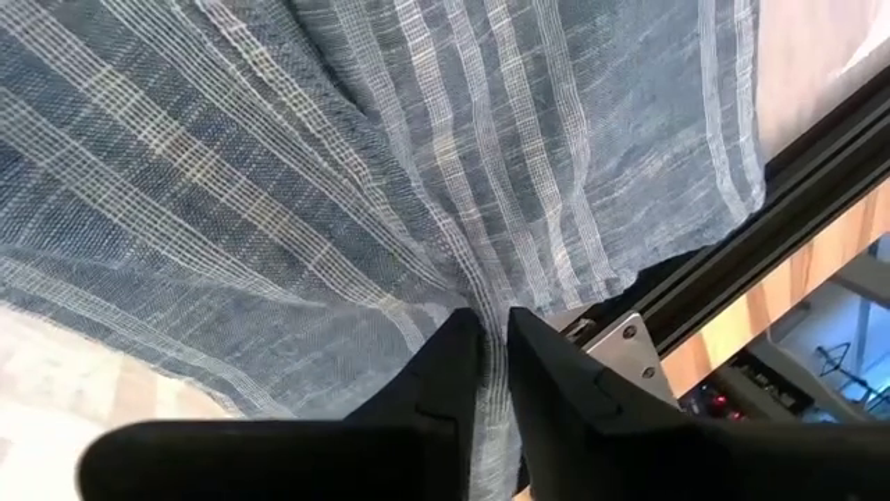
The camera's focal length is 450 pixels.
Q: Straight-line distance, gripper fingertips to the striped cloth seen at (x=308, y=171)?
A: It measures 8 centimetres.
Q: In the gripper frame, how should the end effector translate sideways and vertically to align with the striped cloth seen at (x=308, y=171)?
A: Go 5 centimetres left and 3 centimetres up.
